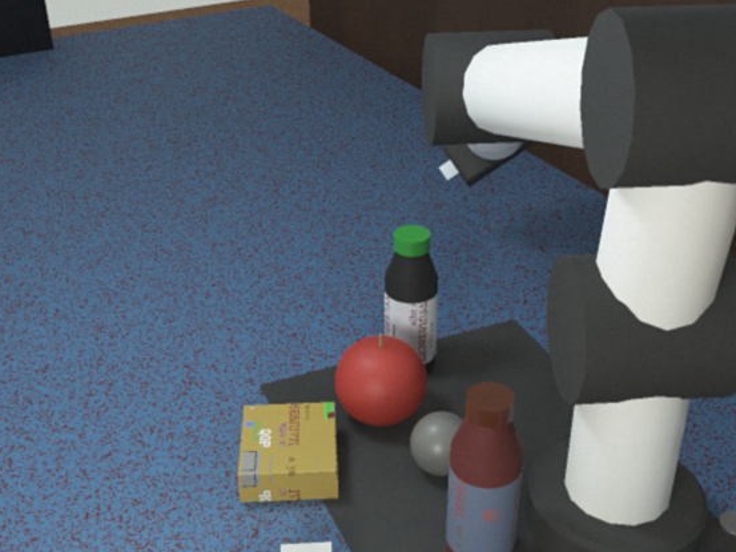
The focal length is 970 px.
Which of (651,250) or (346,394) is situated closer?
(651,250)

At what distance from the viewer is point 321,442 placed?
0.728 meters

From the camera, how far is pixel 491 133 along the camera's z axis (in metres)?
0.790

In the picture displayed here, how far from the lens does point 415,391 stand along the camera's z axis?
29.88 inches

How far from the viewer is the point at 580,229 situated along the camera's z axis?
1076 mm

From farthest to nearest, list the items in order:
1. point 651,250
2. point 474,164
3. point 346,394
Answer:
point 474,164 > point 346,394 > point 651,250

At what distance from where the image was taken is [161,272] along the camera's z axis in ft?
3.289

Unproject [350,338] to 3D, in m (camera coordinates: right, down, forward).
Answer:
(-0.016, 0.058, 0.896)

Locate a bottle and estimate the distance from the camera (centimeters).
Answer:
[485,483], 60.7 centimeters

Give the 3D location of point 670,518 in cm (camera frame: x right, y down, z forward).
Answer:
(20.3, 16.3, 65.0)

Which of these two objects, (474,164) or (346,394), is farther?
(474,164)

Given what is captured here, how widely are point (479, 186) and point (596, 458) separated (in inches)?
23.19

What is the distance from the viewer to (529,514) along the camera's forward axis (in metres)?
0.680

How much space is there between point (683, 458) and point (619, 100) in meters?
0.377

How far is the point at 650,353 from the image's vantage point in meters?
0.561

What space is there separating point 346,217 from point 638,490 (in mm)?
556

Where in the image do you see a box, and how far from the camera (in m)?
[288, 452], 0.718 m

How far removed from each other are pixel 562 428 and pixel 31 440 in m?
0.428

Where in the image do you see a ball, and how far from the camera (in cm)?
(434, 442), 71.0 cm

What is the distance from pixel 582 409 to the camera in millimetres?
627
